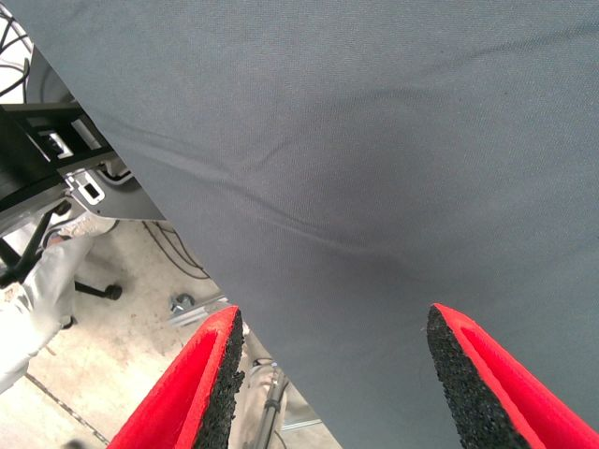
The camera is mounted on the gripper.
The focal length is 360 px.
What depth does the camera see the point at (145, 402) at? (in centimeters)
Its depth is about 6.5 centimeters.
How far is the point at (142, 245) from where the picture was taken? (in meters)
Depth: 1.447 meters.
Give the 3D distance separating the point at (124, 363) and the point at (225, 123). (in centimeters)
~197.8 centimeters
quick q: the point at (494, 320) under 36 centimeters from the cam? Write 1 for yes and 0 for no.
1
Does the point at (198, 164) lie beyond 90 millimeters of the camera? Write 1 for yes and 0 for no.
1
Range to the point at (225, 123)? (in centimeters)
That's 20.7 centimeters.
